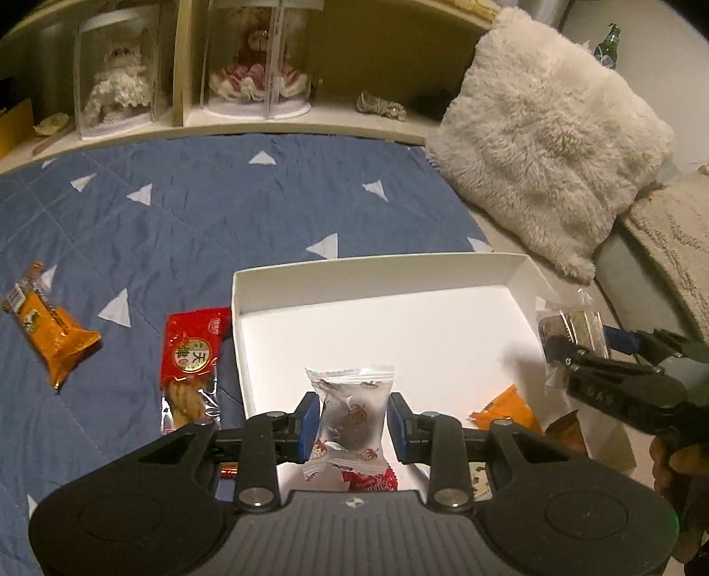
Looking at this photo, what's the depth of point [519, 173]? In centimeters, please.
41 cm.

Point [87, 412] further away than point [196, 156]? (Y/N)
N.

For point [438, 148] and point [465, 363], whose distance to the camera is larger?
Point [438, 148].

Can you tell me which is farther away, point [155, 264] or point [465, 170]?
Point [465, 170].

